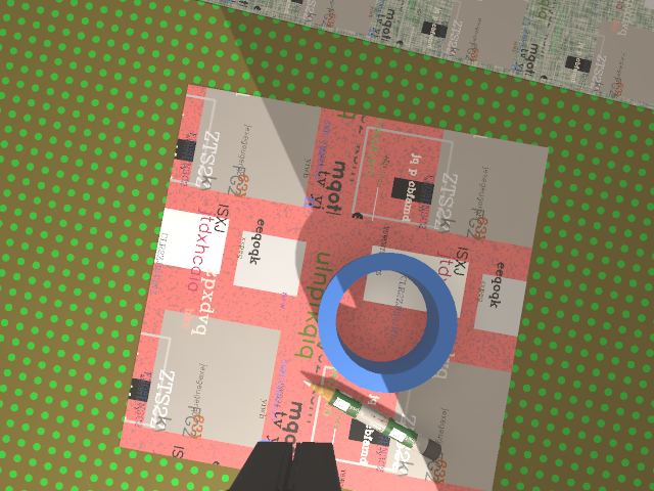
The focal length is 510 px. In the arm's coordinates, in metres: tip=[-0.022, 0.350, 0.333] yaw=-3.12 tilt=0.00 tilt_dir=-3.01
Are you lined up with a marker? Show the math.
Marker: at (378, 420)
Spot straight below the gripper: (318, 335)
Gap right in the image ~ 0.048 m
Gap up in the image ~ -0.065 m
Image right, in the arm's axes = (cos(yaw), sin(yaw)) = (cos(-3.12), sin(-3.12)) = (-1.000, -0.022)
Image up, in the arm's axes = (-sin(yaw), cos(yaw)) = (0.022, -1.000)
Move = gap right * image right + gap up * image up = 0.048 * (-1.000, -0.022) + (-0.065) * (0.022, -1.000) = (-0.049, 0.064) m
New position = tip + move = (-0.022, 0.350) + (-0.049, 0.064) = (-0.071, 0.414) m
Distance to move = sqrt((-0.049)**2 + 0.064**2) = 0.081 m
Lined up (within 0.02 m)? 0.081 >= 0.02, so no
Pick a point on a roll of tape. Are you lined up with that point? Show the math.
Roll of tape: at (417, 358)
Spot straight below the gripper: (318, 335)
Gap right in the image ~ 0.076 m
Gap up in the image ~ -0.013 m
Image right, in the arm's axes = (cos(yaw), sin(yaw)) = (cos(-3.12), sin(-3.12)) = (-1.000, -0.022)
Image up, in the arm's axes = (-sin(yaw), cos(yaw)) = (0.022, -1.000)
Move = gap right * image right + gap up * image up = 0.076 * (-1.000, -0.022) + (-0.013) * (0.022, -1.000) = (-0.076, 0.011) m
New position = tip + move = (-0.022, 0.350) + (-0.076, 0.011) = (-0.098, 0.361) m
Distance to move = sqrt((-0.076)**2 + 0.011**2) = 0.077 m
Lined up (within 0.02 m)? 0.077 >= 0.02, so no
